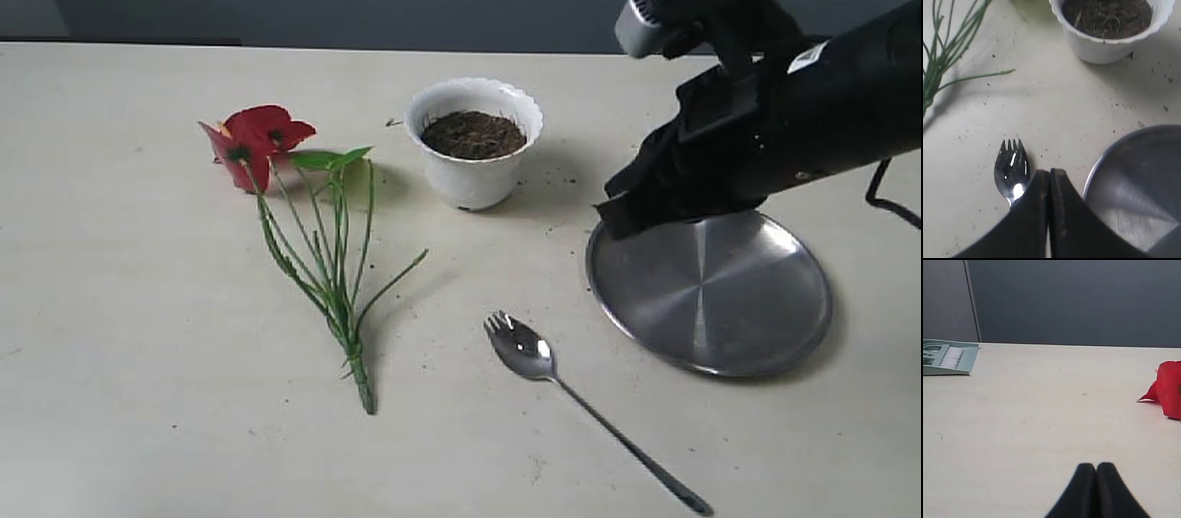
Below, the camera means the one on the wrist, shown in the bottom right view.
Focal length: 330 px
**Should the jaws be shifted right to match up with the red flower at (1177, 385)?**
Yes.

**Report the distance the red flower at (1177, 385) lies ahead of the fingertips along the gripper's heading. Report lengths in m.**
Approximately 0.311 meters.

